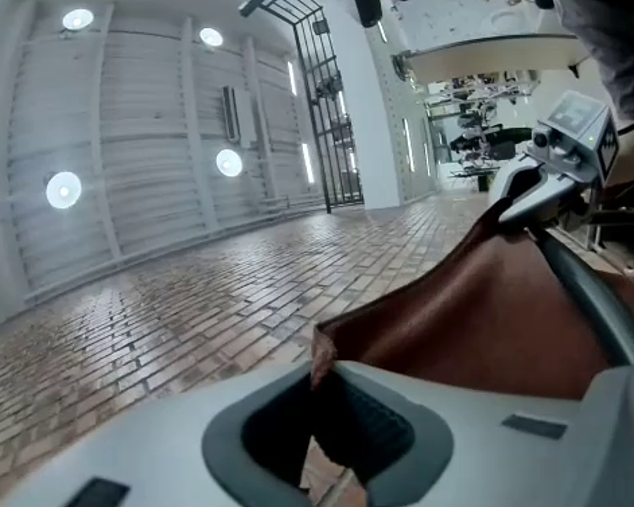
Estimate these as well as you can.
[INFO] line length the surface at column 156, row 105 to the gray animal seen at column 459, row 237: not found
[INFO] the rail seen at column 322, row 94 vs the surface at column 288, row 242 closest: the surface at column 288, row 242
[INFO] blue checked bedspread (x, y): no blue checked bedspread in this image
